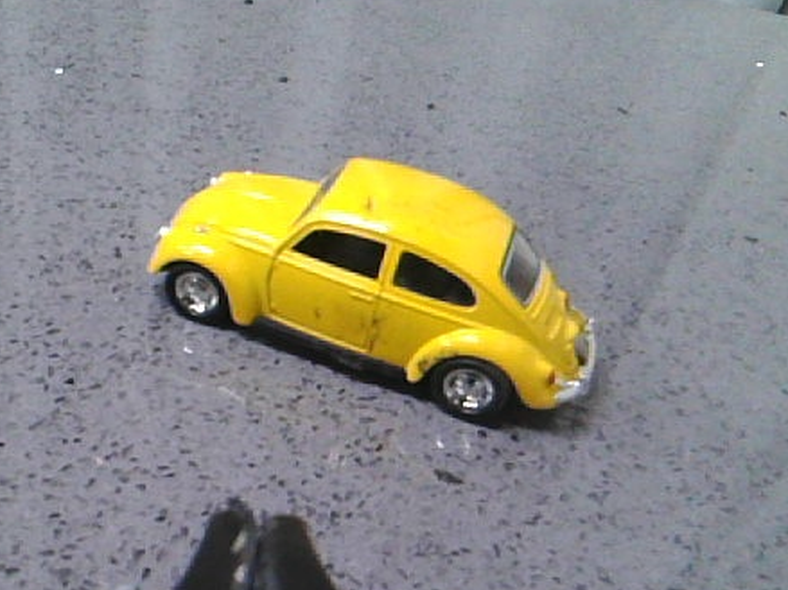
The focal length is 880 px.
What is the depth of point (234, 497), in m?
0.177
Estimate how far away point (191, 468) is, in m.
0.181
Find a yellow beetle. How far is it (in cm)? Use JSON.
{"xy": [385, 262], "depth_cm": 19.5}
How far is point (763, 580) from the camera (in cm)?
18.0
